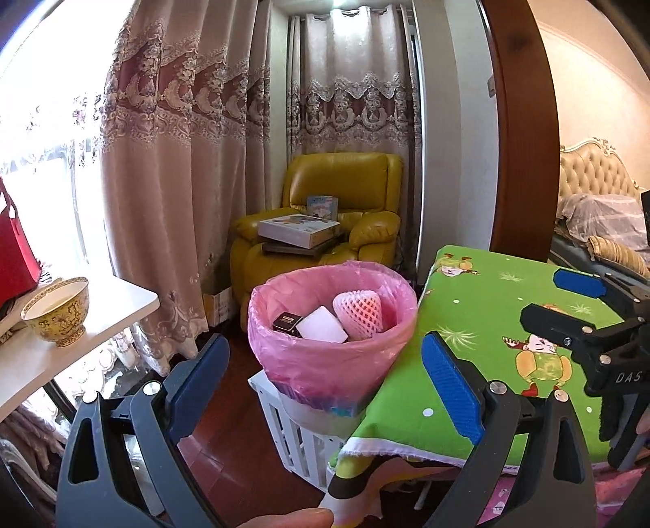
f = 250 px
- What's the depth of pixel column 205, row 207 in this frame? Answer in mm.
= 1206
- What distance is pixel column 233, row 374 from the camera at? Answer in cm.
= 108.7
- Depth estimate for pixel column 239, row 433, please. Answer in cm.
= 78.0
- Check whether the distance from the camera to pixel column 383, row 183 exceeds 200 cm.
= No
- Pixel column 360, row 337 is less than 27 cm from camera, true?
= No
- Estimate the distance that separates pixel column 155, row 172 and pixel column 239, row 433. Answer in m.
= 1.096
